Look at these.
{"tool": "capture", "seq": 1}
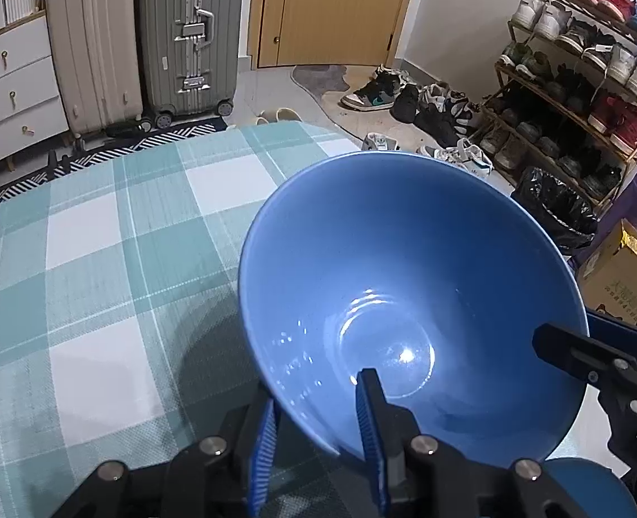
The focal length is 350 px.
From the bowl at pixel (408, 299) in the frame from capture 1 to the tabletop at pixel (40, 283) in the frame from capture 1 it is 11.3 inches.
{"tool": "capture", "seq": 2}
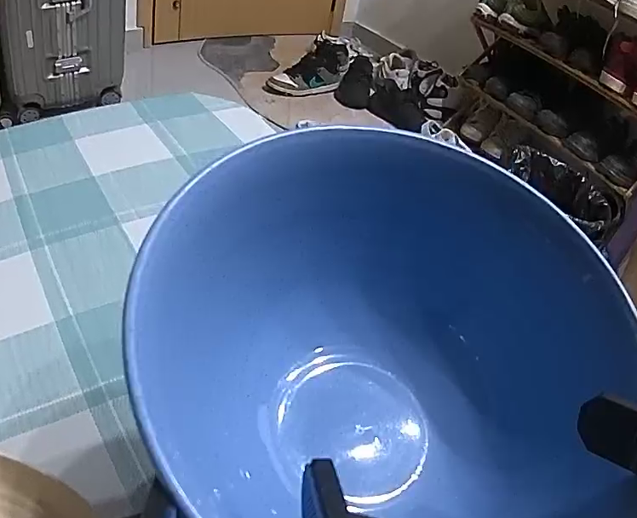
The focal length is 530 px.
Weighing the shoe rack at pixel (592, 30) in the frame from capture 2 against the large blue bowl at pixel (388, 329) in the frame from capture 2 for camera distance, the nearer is the large blue bowl.
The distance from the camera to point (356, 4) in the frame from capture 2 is 88.1 inches.
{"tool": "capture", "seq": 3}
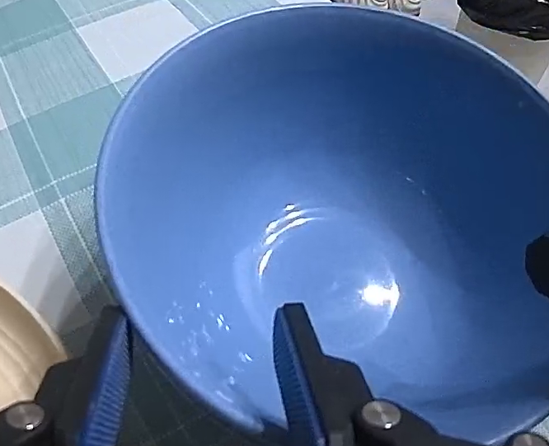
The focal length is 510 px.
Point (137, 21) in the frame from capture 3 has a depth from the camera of 13.5 inches.
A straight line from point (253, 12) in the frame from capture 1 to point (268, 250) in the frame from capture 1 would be 68.9 inches long.
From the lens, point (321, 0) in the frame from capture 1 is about 56.8 inches away.
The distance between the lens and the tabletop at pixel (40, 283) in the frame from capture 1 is 8.6 inches.
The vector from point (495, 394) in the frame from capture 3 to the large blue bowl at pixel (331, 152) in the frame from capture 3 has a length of 4.6 inches.
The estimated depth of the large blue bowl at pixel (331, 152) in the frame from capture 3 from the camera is 8.3 inches.
